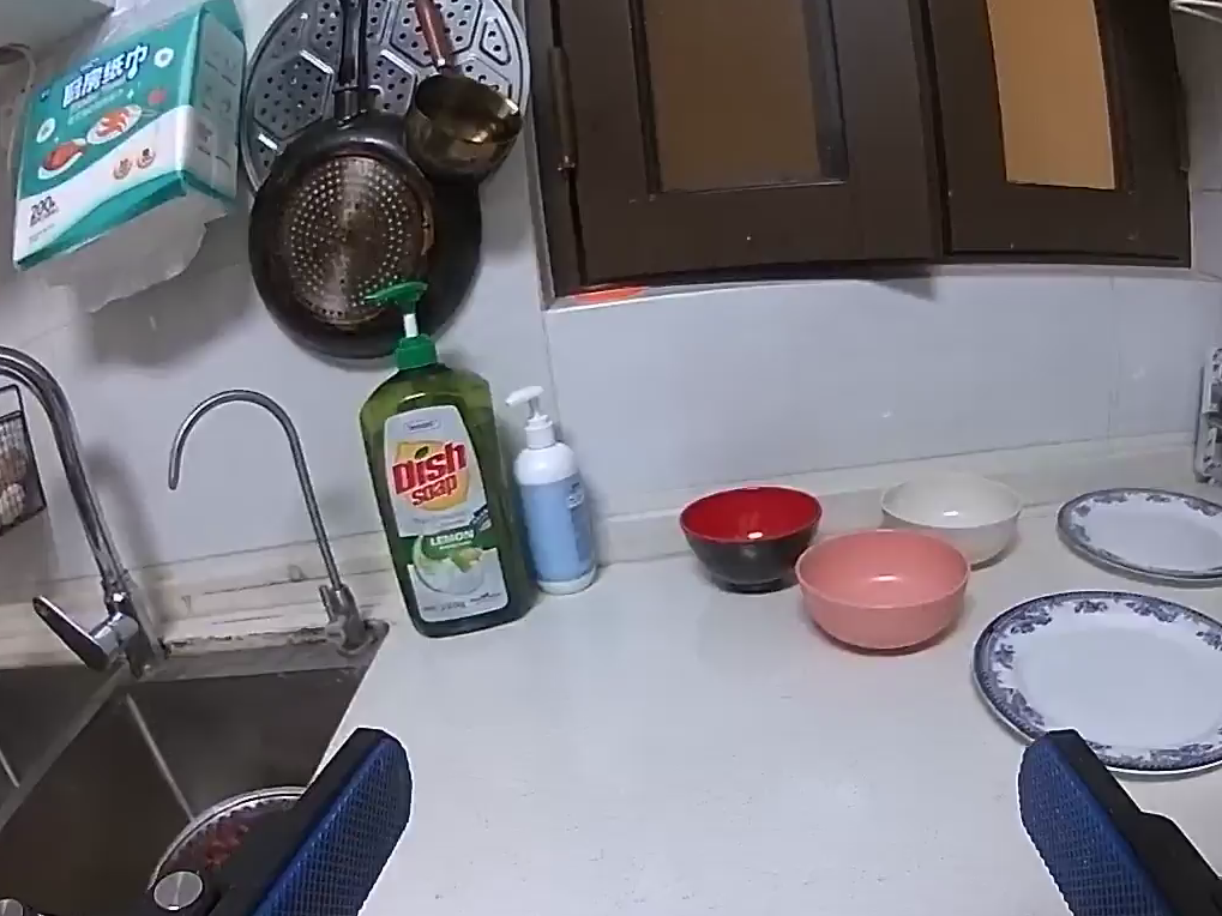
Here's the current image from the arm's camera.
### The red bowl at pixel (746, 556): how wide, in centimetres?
9.9 centimetres

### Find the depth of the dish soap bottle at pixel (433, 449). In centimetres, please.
53.5 centimetres

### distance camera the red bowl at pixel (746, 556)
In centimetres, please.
57.9 centimetres

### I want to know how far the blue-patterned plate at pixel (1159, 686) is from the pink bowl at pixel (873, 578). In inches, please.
9.4 inches

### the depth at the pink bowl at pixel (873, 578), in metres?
0.571 metres

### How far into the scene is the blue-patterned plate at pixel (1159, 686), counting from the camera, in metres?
0.423 metres

